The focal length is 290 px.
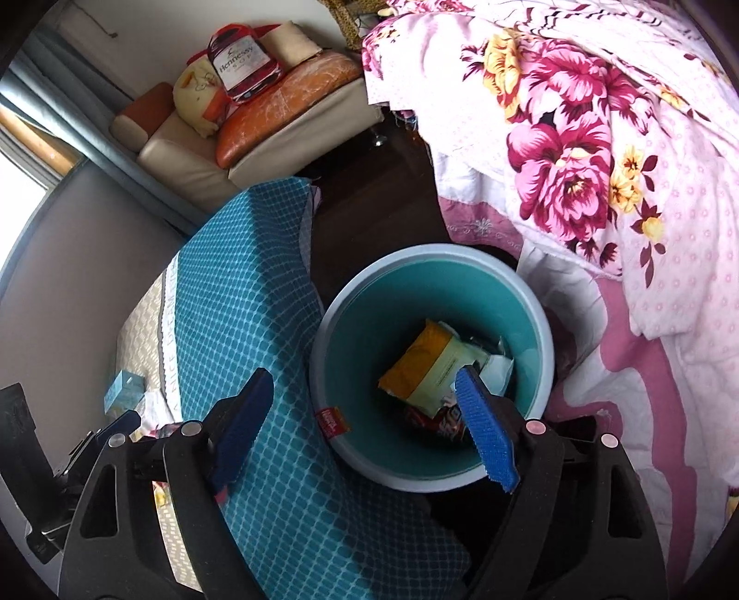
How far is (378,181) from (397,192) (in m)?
0.119

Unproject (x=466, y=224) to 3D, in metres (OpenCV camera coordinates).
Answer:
(0.183, -0.132, 0.477)

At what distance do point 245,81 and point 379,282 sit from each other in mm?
1212

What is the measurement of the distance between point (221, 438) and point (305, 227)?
0.475 meters

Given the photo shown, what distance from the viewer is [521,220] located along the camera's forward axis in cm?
23.5

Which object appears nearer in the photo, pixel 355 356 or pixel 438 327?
pixel 355 356

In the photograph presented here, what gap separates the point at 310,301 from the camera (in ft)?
1.273

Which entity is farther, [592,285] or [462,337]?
[462,337]

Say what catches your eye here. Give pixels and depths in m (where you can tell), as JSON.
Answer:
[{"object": "yellow plush pillow", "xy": [198, 99], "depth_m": 0.905}, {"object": "Hennessy bottle-shaped cushion", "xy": [243, 63]}]

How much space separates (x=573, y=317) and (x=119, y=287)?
1.161m

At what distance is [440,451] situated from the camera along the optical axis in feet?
1.010

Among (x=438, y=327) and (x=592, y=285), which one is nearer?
(x=592, y=285)

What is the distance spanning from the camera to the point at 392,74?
0.395m

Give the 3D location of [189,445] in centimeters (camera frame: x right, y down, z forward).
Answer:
(-5.1, 4.3, 6.3)

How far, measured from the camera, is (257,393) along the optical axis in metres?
0.100

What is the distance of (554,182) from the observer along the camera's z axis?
0.610 feet

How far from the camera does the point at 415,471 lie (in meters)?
0.229

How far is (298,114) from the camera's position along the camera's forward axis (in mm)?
853
